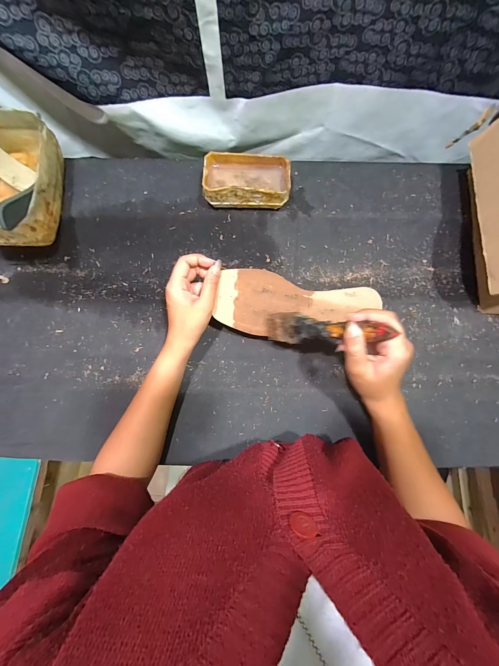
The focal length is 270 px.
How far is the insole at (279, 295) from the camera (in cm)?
37.2
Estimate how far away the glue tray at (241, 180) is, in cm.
40.9
